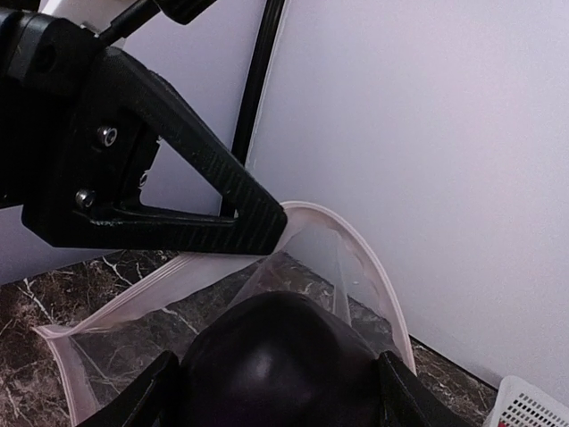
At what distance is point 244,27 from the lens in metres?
0.598

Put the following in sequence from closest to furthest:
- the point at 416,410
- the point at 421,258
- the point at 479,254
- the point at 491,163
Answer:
1. the point at 416,410
2. the point at 491,163
3. the point at 479,254
4. the point at 421,258

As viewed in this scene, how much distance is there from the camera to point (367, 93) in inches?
21.35

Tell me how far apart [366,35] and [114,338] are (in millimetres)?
682

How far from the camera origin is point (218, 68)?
0.603 metres

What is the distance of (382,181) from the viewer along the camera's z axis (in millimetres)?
558

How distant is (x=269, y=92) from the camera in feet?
2.241

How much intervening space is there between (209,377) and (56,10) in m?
0.128

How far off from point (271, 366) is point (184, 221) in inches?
1.99

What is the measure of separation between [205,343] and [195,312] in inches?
16.37

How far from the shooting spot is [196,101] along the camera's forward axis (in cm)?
60.4

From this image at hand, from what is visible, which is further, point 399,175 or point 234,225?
point 399,175

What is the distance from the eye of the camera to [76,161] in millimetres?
77

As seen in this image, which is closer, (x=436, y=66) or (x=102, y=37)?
(x=102, y=37)

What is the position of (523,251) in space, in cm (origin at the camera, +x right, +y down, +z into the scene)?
(41.2, 6.4, 41.2)

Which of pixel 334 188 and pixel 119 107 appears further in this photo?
pixel 334 188

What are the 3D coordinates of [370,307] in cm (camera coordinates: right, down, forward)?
(17.8, 19.5, 59.8)

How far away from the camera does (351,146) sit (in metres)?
0.584

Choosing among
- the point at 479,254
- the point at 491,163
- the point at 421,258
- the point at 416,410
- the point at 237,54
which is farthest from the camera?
the point at 237,54

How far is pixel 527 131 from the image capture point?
37.9cm

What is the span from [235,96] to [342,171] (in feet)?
1.016

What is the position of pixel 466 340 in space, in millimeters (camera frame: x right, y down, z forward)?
(359, 248, 492)
